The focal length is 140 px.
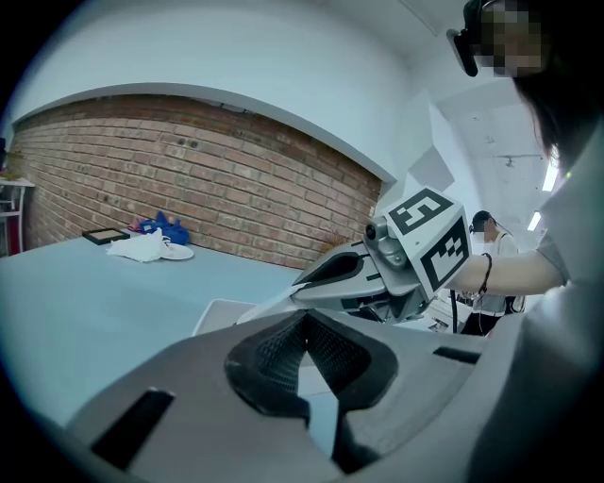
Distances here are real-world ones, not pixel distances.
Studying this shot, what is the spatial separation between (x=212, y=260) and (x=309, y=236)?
1.526 feet

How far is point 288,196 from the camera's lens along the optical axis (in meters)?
0.677

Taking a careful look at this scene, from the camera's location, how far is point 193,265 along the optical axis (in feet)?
1.246

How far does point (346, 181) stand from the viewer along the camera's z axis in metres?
0.774

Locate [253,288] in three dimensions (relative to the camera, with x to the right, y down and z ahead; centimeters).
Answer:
(-14.2, 13.7, 38.4)

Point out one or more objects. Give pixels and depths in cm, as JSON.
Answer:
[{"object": "box", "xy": [219, 316], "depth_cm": 17.7}, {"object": "tissue", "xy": [269, 305], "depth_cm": 15.3}]

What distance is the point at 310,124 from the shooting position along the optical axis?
53.0cm

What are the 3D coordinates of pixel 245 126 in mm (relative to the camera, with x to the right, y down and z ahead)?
(-273, -544, 548)

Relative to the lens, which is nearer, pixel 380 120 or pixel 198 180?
pixel 198 180

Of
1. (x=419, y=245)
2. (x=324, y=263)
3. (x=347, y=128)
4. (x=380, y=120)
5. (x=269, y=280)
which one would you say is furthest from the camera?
(x=380, y=120)

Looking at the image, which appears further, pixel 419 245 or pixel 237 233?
pixel 237 233

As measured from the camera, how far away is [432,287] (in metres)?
0.088

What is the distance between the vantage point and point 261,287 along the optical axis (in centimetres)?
40.5

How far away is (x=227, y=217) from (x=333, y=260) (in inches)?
22.83

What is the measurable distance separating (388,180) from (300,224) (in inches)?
24.47

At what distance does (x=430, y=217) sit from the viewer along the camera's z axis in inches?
3.62

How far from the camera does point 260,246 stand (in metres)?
0.668

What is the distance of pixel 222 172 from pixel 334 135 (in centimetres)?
53.8
